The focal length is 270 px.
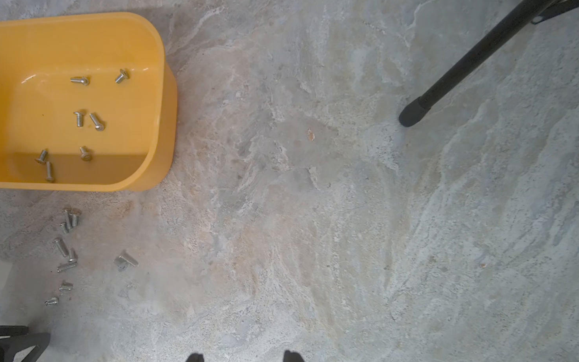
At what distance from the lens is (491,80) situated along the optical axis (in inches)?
12.42

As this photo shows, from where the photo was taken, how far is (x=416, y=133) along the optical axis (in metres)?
0.304

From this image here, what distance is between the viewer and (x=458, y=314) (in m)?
0.273

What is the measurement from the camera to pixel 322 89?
0.311 metres

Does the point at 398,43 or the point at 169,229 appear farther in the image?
the point at 398,43

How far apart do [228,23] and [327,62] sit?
124 mm

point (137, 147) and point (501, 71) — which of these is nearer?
point (137, 147)

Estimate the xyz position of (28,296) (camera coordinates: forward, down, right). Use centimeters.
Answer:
(26.1, 12.9, -31.7)

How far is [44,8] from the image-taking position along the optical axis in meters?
0.329

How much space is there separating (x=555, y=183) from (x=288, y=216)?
0.249 metres

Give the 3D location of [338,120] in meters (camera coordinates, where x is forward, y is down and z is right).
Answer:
(0.305, -0.057, 0.049)

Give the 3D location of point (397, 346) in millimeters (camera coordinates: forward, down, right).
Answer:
(265, 151, 102)

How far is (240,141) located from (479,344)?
0.298m

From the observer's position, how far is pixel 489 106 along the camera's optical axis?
311 millimetres

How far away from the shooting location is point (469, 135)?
30.5cm

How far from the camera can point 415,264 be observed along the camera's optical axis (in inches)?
11.02

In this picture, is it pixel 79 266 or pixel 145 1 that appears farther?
pixel 145 1

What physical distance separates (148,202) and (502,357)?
38.1 centimetres

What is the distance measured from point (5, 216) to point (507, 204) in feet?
1.853

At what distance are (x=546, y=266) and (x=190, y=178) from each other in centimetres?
35.5

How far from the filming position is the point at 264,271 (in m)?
0.273
